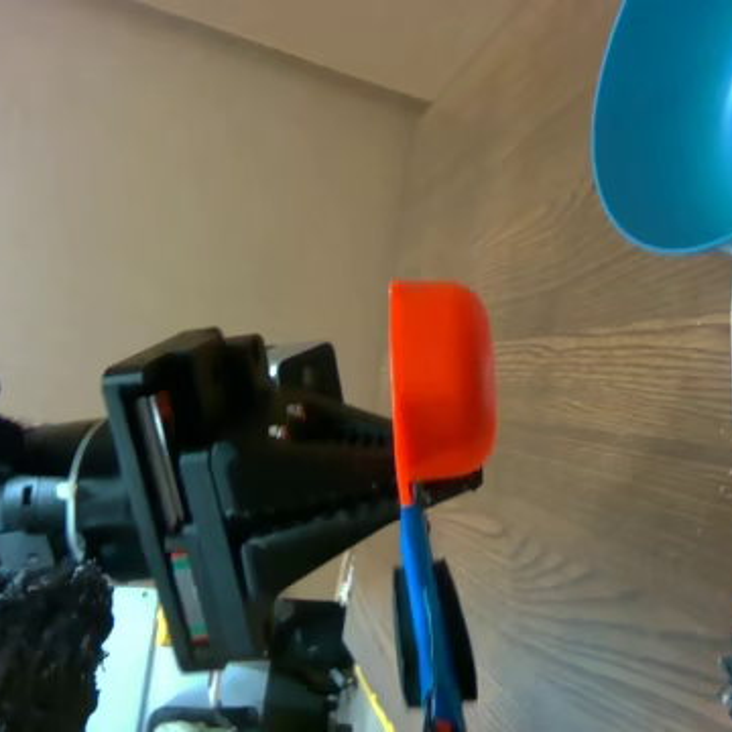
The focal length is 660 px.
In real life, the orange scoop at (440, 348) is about 5.5 cm long.
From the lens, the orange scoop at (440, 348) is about 17.9 cm away.
